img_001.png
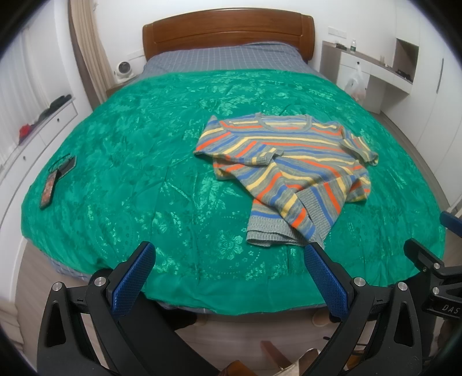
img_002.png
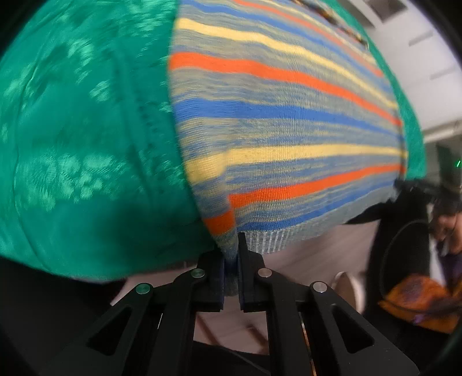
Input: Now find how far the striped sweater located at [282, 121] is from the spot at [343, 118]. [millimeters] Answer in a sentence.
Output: distance from the spot at [343, 118] to the striped sweater located at [282, 121] is roughly 73 mm
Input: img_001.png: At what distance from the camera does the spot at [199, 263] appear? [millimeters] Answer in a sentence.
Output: The camera is separated from the spot at [199, 263] by 269 mm.
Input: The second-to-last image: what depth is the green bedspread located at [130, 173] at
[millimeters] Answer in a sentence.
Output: The depth of the green bedspread located at [130, 173] is 384 mm.
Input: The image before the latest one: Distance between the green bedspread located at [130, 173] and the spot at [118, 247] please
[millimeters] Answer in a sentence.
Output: The Euclidean distance from the green bedspread located at [130, 173] to the spot at [118, 247] measures 184 mm.
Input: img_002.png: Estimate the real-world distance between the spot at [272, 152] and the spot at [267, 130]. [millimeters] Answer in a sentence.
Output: The spot at [267, 130] lies at a distance from the spot at [272, 152] of about 13 mm.
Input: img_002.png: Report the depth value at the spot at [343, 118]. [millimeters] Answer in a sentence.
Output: The distance from the camera to the spot at [343, 118] is 121 mm.
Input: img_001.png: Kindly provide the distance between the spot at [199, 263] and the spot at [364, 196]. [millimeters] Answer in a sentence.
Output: The actual distance between the spot at [199, 263] and the spot at [364, 196] is close to 332 mm.
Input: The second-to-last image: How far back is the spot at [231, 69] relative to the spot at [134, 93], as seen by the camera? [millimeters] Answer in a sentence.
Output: Relative to the spot at [134, 93], the spot at [231, 69] is further back by 244 mm.
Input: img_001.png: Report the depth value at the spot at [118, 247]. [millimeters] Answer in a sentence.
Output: Measured from the camera, the spot at [118, 247] is 278 mm away.
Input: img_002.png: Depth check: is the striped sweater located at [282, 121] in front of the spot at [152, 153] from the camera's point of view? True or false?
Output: false
